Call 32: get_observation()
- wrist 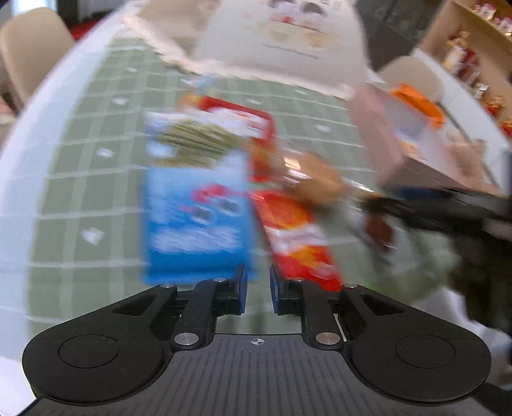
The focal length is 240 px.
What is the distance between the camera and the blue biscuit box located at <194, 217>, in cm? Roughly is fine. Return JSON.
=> {"estimate_cm": 18}
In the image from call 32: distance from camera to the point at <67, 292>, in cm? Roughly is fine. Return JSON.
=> {"estimate_cm": 14}
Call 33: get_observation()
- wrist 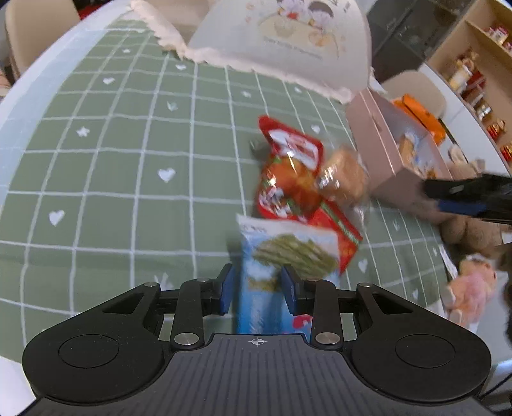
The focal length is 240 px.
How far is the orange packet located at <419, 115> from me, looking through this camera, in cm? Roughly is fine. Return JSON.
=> {"estimate_cm": 42}
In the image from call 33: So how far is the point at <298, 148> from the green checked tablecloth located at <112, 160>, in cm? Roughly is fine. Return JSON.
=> {"estimate_cm": 19}
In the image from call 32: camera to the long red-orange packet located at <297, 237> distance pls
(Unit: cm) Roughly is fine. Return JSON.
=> {"estimate_cm": 22}
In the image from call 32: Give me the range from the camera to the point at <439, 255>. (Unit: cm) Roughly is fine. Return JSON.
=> {"estimate_cm": 29}
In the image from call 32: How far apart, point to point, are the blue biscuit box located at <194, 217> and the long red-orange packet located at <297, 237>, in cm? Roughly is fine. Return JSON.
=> {"estimate_cm": 9}
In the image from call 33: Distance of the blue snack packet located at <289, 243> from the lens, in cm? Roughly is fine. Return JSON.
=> {"estimate_cm": 18}
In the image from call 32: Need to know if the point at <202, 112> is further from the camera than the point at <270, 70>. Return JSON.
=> {"estimate": false}
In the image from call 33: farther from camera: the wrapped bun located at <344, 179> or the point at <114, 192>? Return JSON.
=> {"estimate": "wrapped bun located at <344, 179>"}
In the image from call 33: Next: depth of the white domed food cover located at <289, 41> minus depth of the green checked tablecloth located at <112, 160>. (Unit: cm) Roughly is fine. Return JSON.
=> {"estimate_cm": 16}
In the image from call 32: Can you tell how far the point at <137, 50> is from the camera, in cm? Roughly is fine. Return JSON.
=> {"estimate_cm": 35}
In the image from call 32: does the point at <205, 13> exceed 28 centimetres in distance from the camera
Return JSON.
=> {"estimate": true}
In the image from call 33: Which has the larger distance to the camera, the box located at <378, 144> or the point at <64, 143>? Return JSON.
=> {"estimate": "box located at <378, 144>"}
